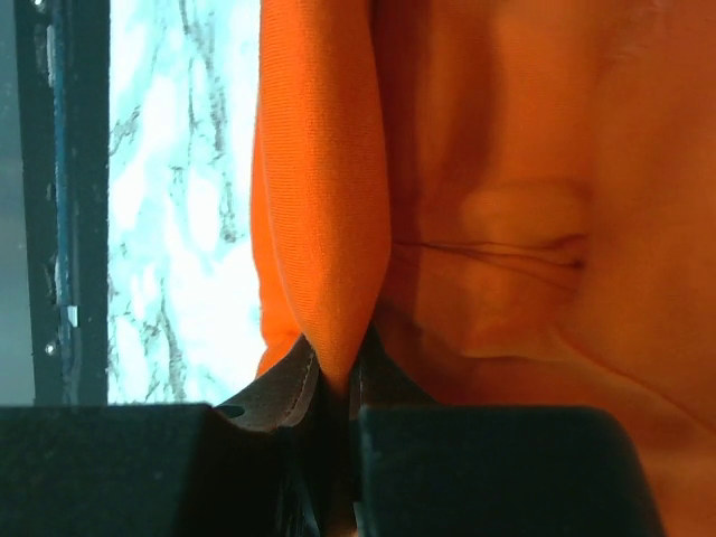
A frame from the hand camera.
the spot at (333, 356) camera distance	0.104 metres.
the spot at (457, 398) depth value	0.123 metres.
farthest of the spot at (194, 380) and the spot at (328, 163)	The spot at (194, 380).
real distance the spot at (328, 163) to the spot at (30, 391)	0.425 metres.
the spot at (30, 391) depth from viewpoint	0.385 metres.
estimated depth of the spot at (452, 303)	0.123 metres.
